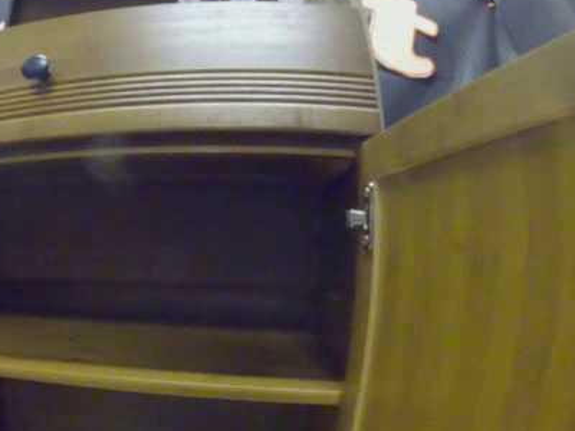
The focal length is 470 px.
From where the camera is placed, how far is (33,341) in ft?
1.474

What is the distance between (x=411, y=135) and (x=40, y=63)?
0.956 ft

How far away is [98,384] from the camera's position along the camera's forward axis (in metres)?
0.341

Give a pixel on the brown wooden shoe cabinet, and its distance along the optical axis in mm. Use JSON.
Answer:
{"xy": [109, 104], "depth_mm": 343}

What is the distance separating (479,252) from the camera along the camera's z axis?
7.82 inches

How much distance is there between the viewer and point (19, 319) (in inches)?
22.23

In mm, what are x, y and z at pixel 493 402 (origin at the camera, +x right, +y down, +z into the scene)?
(93, 79, 167)

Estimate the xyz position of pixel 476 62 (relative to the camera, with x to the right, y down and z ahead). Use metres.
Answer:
(0.507, -0.460, 1.053)

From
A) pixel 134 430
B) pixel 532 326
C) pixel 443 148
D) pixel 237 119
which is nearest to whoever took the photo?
pixel 532 326

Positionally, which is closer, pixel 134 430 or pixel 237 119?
pixel 237 119

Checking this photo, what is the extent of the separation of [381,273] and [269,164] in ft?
0.495

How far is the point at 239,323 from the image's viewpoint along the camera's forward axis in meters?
0.659

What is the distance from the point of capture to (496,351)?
0.571 feet

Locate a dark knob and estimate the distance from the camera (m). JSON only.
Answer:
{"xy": [36, 66], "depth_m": 0.331}

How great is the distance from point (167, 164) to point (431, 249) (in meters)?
0.257

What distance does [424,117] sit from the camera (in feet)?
0.810

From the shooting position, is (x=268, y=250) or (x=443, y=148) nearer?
(x=443, y=148)

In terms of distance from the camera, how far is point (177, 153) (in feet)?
1.170

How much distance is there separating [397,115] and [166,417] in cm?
79.6
